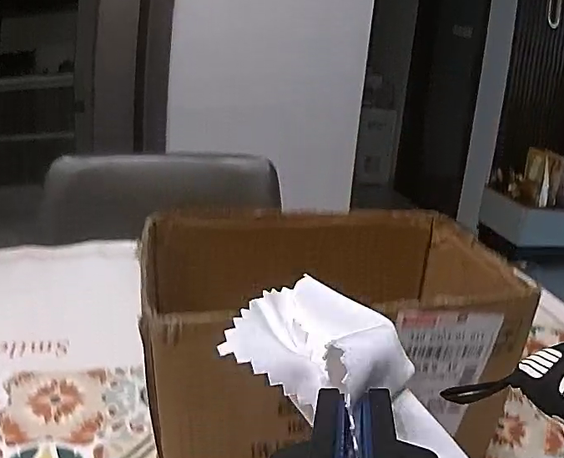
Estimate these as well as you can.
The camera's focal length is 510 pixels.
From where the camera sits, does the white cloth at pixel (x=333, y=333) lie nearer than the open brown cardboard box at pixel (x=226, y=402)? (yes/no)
Yes
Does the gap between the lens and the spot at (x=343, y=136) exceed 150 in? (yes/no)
No
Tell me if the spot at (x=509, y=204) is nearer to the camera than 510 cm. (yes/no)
Yes
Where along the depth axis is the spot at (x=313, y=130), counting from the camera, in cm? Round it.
~155 cm
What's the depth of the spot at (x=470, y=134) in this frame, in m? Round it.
~2.83 m
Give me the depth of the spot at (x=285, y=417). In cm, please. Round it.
~27 cm
